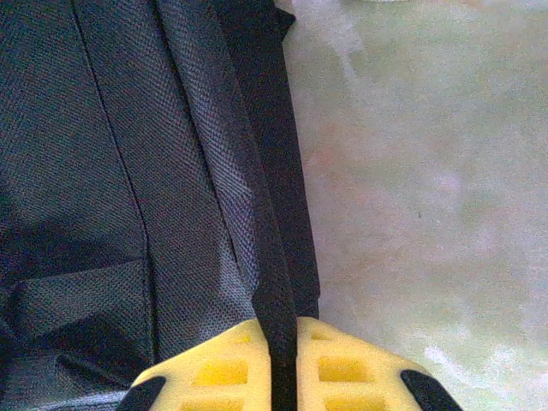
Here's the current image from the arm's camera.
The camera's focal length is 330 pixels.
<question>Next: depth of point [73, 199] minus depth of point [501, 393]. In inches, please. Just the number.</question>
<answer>2.5</answer>
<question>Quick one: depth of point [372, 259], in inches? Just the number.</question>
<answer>5.3</answer>
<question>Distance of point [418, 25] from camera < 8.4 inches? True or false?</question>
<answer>true</answer>
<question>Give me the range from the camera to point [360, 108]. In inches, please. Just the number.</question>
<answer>5.5</answer>
